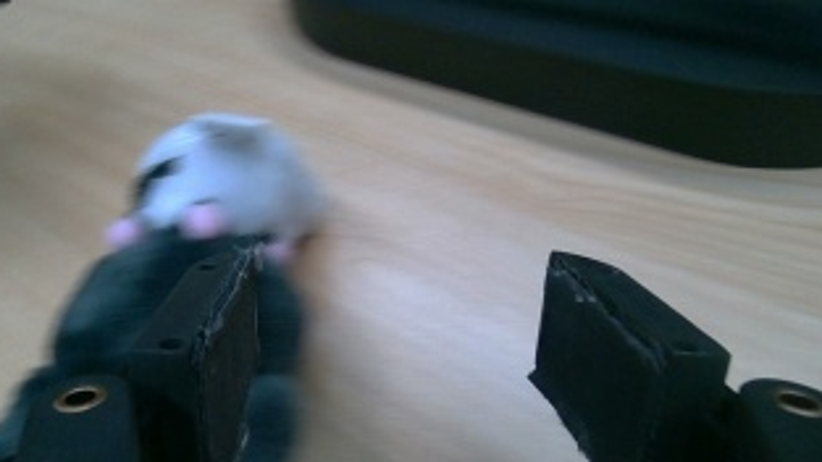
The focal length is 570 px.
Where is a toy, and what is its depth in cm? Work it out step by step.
Location: (227, 185)
Edges: (214, 234), (225, 113)
Span in pixels = sqrt((225 - 214)^2 + (234 - 113)^2) = 121 px
Real span ≈ 3.7 cm
Depth = focal length * real span / span in pixels = 570 * 3.7 / 121 = 17.4 cm
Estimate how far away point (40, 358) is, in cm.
19.6
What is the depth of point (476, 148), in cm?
21.7
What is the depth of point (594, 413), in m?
0.084
